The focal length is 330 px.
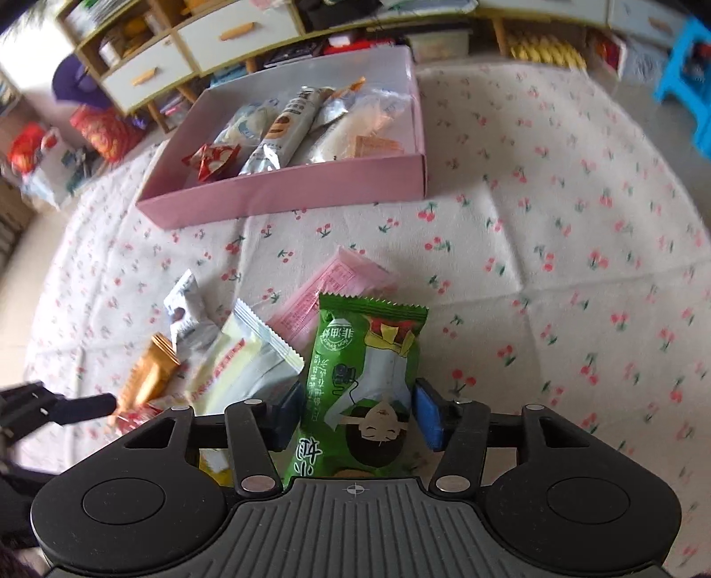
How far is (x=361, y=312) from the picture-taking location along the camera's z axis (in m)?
0.122

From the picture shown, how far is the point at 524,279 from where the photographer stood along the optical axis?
0.189m

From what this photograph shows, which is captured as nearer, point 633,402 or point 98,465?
point 98,465

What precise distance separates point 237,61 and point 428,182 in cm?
101.1

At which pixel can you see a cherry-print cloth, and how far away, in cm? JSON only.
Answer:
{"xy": [556, 222], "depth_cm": 19.9}

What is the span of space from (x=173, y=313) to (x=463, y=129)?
28.4cm

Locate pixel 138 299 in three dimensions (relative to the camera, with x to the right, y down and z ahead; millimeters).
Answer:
(-198, -7, 255)

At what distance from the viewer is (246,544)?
4.0cm

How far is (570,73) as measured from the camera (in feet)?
0.850

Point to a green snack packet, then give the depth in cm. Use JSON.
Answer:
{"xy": [362, 383], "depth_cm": 11.6}

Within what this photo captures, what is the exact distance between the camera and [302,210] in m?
0.251

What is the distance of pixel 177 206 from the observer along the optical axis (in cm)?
24.5

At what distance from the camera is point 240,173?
261 millimetres

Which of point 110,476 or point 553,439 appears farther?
point 553,439

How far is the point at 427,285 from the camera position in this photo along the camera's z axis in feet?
0.665

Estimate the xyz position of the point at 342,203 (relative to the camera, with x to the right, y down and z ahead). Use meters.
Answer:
(-0.011, -0.077, 0.241)

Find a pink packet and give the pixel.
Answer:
(333, 289)

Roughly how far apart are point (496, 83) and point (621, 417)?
33.6 centimetres

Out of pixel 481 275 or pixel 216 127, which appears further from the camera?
pixel 216 127

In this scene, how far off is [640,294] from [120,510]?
0.878ft
